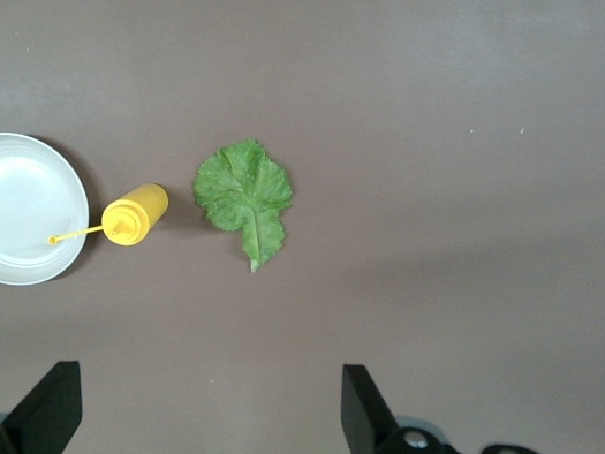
the leaf relative offset (hand frame) - Right by 1.3 cm, up by 4.1 cm, forward by 41.1 cm
